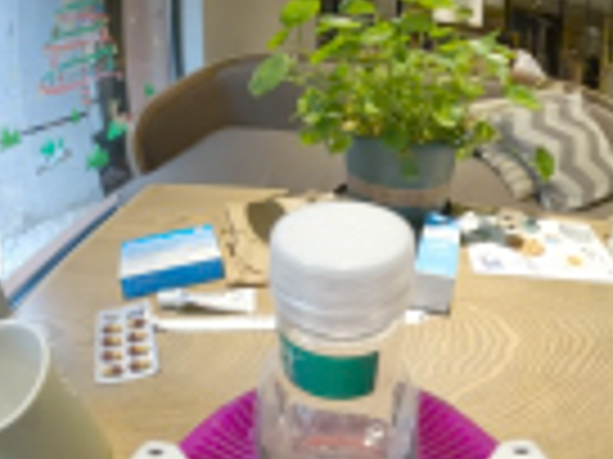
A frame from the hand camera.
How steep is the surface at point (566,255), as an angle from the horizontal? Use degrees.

1

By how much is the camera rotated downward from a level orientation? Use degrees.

29

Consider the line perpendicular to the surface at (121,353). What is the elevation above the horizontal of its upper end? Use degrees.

88

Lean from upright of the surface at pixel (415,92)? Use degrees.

30

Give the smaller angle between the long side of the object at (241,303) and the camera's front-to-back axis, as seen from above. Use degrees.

88

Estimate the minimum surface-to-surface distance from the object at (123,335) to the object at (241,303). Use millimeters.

12

